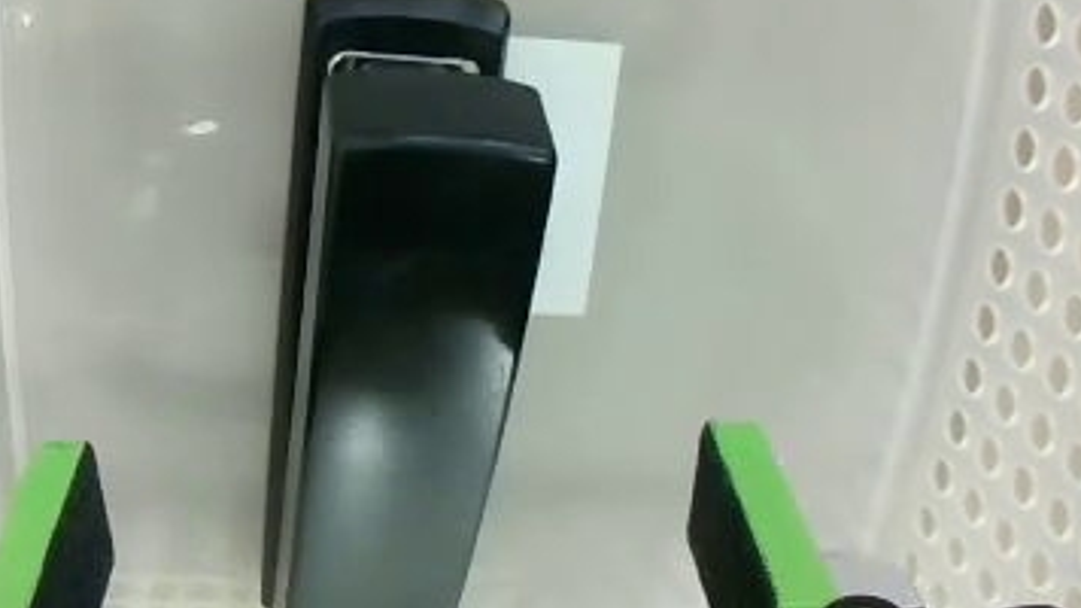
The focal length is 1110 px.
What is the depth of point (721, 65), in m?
0.19
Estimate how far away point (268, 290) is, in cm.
19.0
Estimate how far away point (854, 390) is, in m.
0.21
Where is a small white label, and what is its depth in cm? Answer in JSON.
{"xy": [575, 77], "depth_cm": 18.5}
